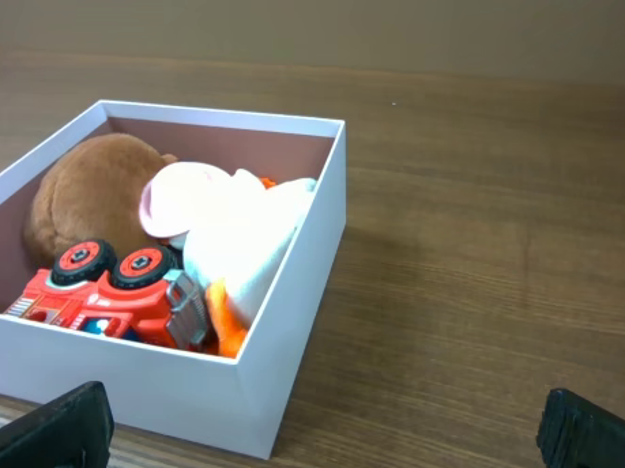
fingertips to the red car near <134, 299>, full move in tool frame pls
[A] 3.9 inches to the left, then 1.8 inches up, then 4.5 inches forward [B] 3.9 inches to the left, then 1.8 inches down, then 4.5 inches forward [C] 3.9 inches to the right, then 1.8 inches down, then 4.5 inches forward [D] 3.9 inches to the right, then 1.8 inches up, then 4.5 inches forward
[B]
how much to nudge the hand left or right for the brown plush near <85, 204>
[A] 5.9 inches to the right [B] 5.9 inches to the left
[B]
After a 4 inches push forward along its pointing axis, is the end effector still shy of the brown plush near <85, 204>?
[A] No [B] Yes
[B]
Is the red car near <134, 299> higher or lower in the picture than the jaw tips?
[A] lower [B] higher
[B]
